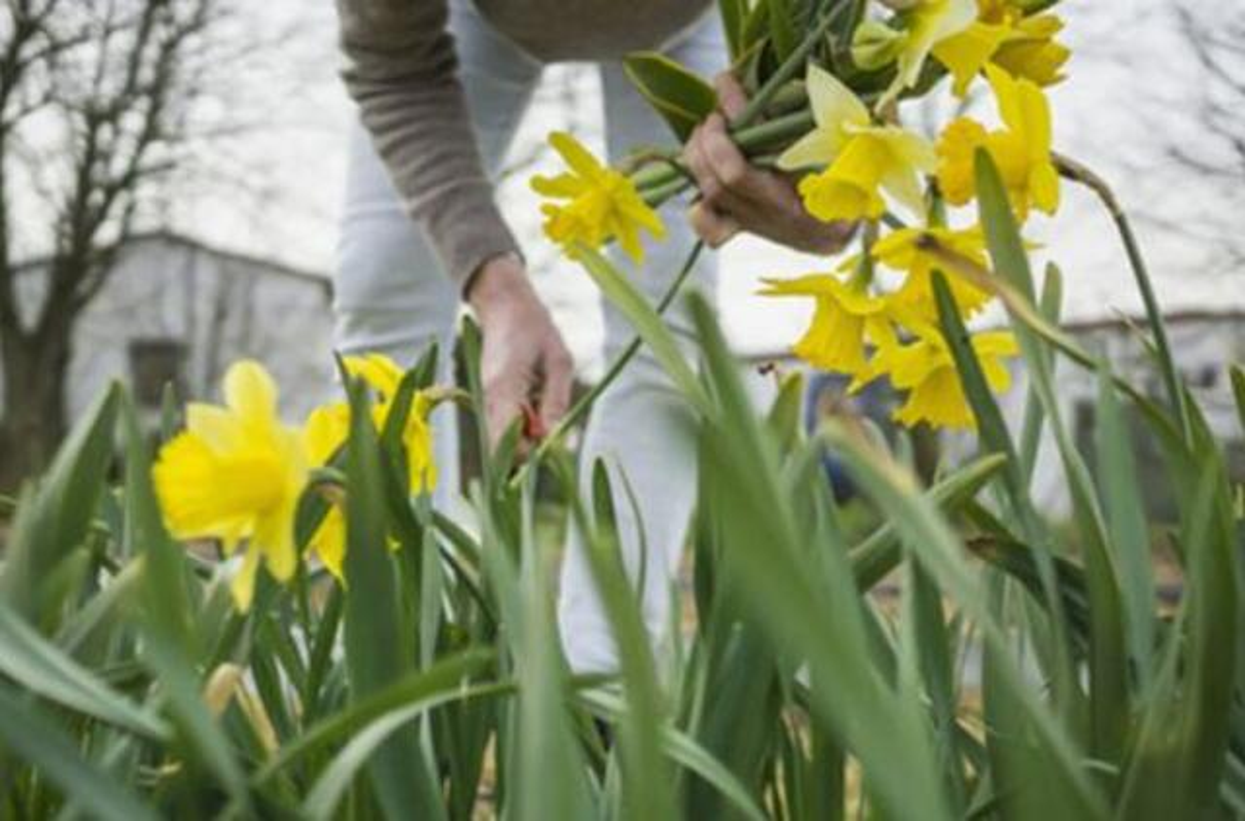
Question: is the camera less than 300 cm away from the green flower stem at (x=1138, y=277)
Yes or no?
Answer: yes

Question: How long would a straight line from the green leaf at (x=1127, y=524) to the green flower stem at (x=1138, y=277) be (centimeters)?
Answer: Looks like 15 cm.

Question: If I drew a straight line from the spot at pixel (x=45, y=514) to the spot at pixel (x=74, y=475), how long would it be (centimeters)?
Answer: Around 3 cm, point to point.

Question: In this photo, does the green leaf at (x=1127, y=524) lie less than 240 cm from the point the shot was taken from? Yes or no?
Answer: yes

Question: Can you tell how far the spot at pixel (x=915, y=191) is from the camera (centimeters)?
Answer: Somewhere near 159 cm.

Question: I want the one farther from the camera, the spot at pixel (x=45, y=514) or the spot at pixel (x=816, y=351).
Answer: The spot at pixel (x=816, y=351) is further.

